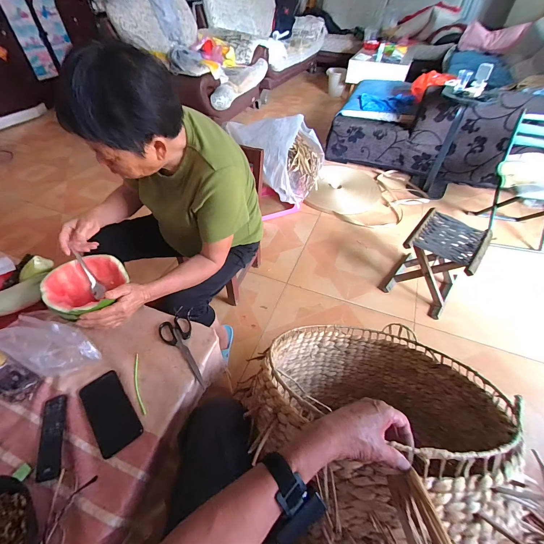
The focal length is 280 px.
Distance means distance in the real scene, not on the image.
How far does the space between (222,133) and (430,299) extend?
3.651ft

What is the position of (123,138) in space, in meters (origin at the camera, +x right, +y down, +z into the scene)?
(-0.269, -0.242, 0.508)

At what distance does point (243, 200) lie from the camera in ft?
2.506

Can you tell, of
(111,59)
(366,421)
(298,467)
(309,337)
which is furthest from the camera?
(309,337)

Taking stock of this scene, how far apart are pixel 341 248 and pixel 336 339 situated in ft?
2.587

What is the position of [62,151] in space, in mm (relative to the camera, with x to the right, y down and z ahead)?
(-1676, -967, 2244)

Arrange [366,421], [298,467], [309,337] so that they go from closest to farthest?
[298,467], [366,421], [309,337]

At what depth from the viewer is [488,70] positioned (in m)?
1.508

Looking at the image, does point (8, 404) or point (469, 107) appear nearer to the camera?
point (8, 404)

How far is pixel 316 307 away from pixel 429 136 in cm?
139.2

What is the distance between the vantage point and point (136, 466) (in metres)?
0.516

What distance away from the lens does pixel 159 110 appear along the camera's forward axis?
0.525 metres

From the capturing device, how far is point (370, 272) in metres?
1.455

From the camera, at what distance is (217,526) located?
0.946 feet

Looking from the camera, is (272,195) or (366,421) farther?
(272,195)

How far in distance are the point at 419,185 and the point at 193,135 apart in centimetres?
175.9

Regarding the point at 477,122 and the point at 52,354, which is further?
the point at 477,122

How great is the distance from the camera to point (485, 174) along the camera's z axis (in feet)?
5.802

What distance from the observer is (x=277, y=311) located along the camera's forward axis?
1288mm

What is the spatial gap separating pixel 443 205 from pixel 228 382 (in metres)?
2.053

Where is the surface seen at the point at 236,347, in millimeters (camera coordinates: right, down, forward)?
(-143, 304, 1130)

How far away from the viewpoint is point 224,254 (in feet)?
2.638

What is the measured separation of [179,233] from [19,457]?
0.597 meters
